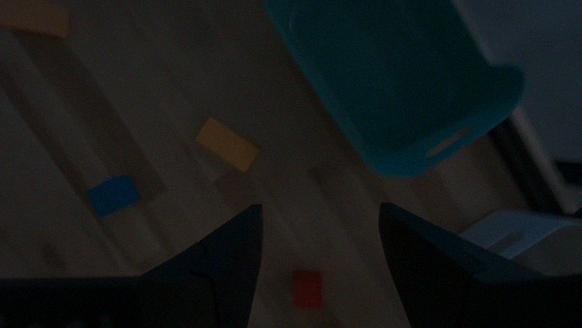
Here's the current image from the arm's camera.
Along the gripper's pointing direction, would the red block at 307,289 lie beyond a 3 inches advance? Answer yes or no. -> yes
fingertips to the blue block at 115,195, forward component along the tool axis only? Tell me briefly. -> 6.5 inches.
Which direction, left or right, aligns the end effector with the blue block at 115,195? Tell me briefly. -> My answer: left.
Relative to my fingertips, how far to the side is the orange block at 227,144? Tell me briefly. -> 3.1 inches to the left, approximately.
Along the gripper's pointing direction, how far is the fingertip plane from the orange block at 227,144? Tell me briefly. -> 7.6 inches along the approach axis.
